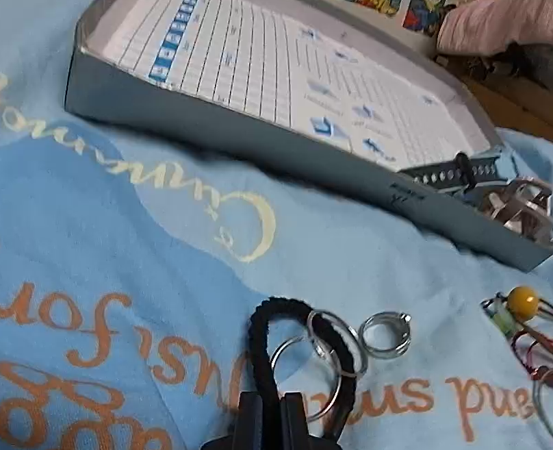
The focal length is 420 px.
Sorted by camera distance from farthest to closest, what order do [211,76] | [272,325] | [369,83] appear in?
1. [369,83]
2. [211,76]
3. [272,325]

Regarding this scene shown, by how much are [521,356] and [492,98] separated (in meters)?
0.96

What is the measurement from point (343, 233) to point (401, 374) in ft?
0.25

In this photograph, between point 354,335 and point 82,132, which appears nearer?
point 354,335

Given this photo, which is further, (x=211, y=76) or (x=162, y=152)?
(x=211, y=76)

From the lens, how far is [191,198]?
0.18 meters

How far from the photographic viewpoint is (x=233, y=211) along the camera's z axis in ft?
0.60

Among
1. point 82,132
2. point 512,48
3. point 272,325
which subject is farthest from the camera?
point 512,48

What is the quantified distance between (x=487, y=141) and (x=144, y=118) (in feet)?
1.13

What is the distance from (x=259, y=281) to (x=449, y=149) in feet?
0.88

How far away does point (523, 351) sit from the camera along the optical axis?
171 millimetres

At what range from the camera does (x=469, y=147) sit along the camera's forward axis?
15.75 inches

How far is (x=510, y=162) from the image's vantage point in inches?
10.38

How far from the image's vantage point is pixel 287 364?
13.6cm

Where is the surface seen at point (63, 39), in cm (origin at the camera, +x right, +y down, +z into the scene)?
(-11.8, -11.1, 20.2)

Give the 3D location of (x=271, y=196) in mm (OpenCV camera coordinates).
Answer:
(-2, -13, 199)

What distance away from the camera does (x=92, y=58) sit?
0.16m

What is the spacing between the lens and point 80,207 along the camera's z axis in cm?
13.4

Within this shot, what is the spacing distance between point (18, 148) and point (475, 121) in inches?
16.62

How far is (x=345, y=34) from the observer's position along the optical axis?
0.39 metres

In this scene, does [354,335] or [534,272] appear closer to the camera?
[354,335]

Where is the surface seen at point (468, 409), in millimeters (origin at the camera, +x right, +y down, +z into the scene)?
(70, 64, 131)

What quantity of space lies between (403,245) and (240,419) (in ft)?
0.47
